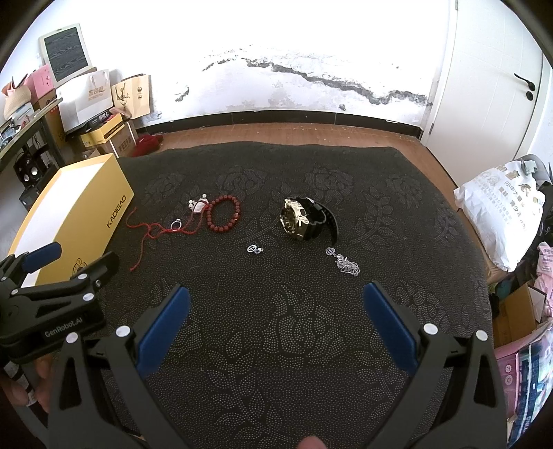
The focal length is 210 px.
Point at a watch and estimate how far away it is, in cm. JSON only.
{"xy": [304, 217], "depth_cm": 26.7}
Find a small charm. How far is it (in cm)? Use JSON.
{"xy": [348, 267], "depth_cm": 26.3}
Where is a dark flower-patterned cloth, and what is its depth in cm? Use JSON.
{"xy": [277, 356], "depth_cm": 19.8}
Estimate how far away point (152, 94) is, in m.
1.20
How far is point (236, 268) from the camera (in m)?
0.27
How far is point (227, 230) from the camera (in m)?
0.30
